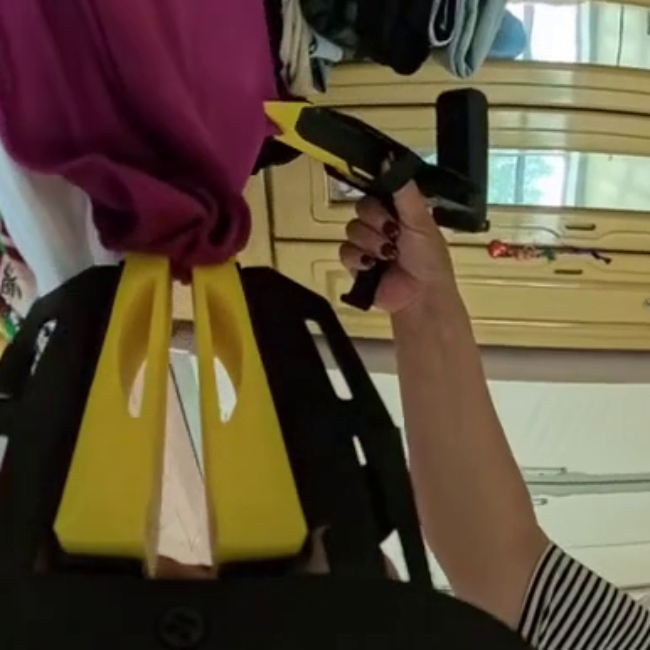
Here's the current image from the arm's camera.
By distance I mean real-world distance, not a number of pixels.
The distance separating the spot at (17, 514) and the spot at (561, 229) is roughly 1.74 m.
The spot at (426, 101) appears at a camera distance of 1.37 m.
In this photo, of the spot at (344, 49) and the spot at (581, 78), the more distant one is the spot at (581, 78).
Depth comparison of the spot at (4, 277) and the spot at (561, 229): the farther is the spot at (561, 229).
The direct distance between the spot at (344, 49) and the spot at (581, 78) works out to 1.04 m.
